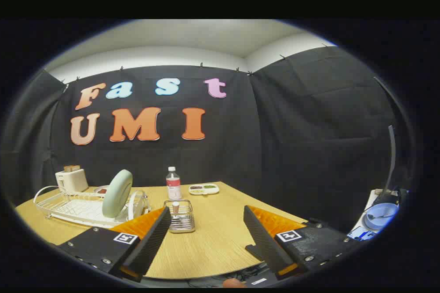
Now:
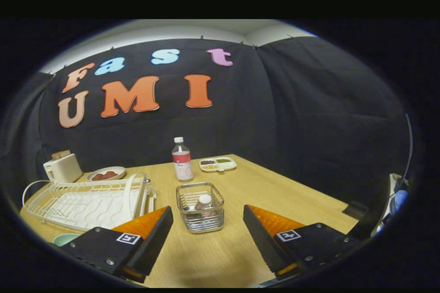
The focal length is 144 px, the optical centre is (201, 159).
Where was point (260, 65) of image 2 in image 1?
[251, 94]
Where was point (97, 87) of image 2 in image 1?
[107, 111]
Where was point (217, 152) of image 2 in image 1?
[206, 180]
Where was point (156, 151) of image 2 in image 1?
[153, 176]
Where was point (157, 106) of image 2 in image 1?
[157, 137]
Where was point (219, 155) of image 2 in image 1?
[206, 182]
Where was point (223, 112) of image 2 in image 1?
[214, 144]
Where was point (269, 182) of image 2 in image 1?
[243, 204]
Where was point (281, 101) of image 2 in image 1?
[267, 132]
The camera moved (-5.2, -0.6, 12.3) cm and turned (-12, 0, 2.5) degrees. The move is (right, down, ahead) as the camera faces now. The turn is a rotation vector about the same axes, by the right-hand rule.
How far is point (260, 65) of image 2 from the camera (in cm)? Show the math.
Match in image 1: (251, 94)
Lens distortion: too large to triangulate
Depth by eye ≈ 72.7 cm
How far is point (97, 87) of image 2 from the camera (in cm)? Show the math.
Match in image 1: (107, 111)
Lens distortion: too large to triangulate
Depth by eye ≈ 57.6 cm
